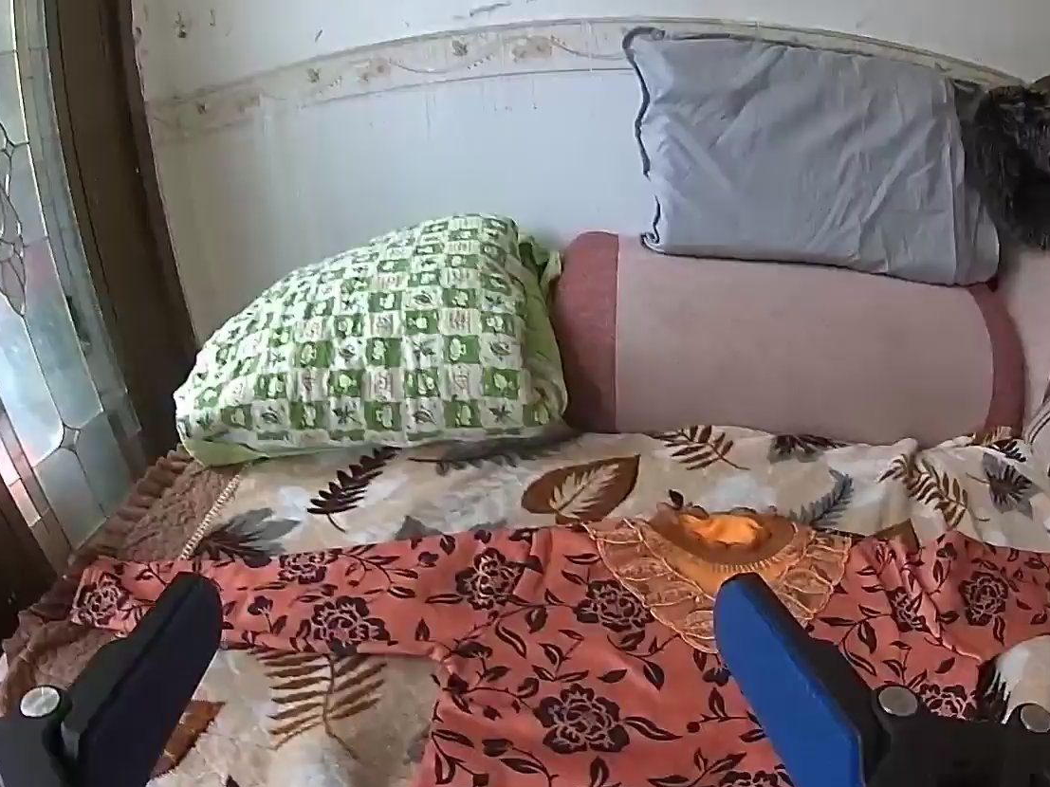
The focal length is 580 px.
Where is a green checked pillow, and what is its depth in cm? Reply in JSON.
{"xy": [421, 337], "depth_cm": 70.9}
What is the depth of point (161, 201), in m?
1.075
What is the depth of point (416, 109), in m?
0.961
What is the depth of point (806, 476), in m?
0.632
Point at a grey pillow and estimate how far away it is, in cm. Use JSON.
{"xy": [780, 153], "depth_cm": 71.7}
